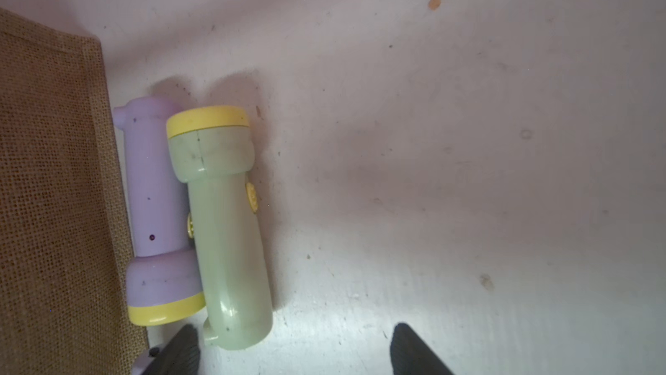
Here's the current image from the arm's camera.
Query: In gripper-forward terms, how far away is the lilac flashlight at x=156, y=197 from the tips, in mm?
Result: 75 millimetres
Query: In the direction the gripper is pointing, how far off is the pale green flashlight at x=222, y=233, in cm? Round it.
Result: 6 centimetres
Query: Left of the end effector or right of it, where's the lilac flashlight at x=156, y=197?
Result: left
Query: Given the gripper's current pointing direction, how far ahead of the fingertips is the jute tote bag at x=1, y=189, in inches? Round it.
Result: 3 inches
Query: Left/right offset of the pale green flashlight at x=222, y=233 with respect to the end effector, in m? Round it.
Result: left 0.04 metres
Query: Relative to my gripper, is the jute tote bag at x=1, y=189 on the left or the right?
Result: left
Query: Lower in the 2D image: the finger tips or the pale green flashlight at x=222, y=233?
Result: the finger tips
